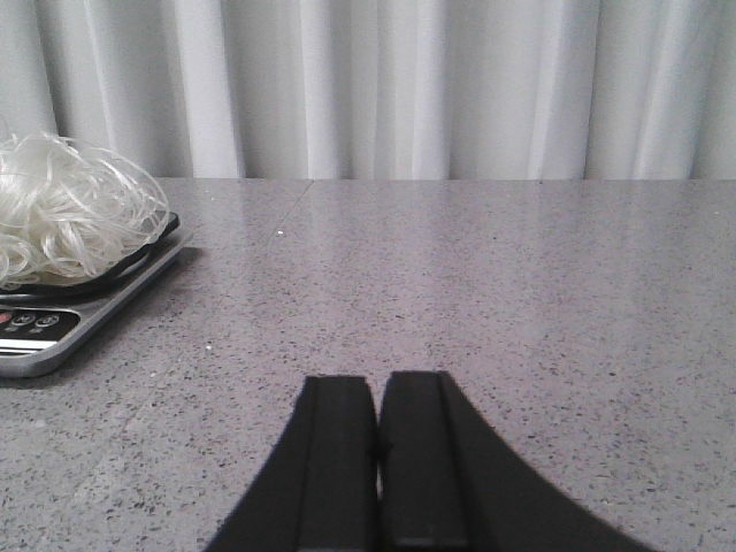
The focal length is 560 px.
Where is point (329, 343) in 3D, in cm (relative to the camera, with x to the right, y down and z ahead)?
(-2.1, 4.8, 33.7)

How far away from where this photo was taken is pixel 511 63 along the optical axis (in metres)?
0.654

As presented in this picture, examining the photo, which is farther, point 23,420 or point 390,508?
point 23,420

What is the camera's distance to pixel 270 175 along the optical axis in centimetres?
74.2

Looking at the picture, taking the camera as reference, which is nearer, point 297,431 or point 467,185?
point 297,431

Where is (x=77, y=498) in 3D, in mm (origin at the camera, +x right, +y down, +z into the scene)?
(-115, 95, 230)

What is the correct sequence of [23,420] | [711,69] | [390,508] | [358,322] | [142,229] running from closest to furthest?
[390,508], [23,420], [358,322], [142,229], [711,69]

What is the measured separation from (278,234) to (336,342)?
204 mm

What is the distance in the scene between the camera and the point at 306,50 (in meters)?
0.655

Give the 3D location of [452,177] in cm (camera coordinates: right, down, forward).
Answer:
(11.0, -10.6, 70.8)

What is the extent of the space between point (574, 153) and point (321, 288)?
0.419 m

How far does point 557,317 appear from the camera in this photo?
36.2 centimetres

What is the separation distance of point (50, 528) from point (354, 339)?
0.177m

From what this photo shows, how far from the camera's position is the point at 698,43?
61.8cm

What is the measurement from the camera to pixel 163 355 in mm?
328

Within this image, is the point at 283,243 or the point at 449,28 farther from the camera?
the point at 449,28

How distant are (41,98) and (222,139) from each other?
233 millimetres

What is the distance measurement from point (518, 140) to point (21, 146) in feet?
1.727

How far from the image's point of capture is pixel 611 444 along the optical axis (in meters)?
0.252

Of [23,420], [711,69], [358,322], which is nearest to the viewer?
[23,420]

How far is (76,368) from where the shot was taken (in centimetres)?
31.8

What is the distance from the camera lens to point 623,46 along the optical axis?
63.6cm

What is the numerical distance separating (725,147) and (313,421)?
73.3 centimetres
